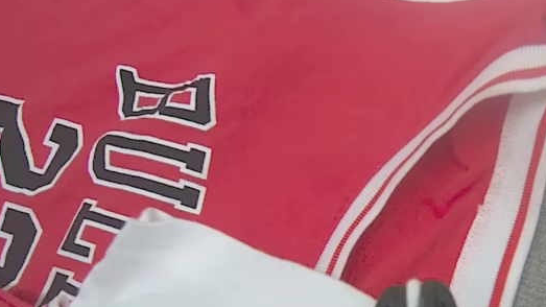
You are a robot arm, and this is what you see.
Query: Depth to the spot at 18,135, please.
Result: 27.4 cm
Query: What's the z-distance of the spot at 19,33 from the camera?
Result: 31.4 cm
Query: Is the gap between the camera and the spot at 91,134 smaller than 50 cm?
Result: yep
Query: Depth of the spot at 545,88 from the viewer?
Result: 17.1 cm
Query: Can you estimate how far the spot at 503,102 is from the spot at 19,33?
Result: 25.4 cm
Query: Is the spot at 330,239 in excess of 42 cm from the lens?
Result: nope
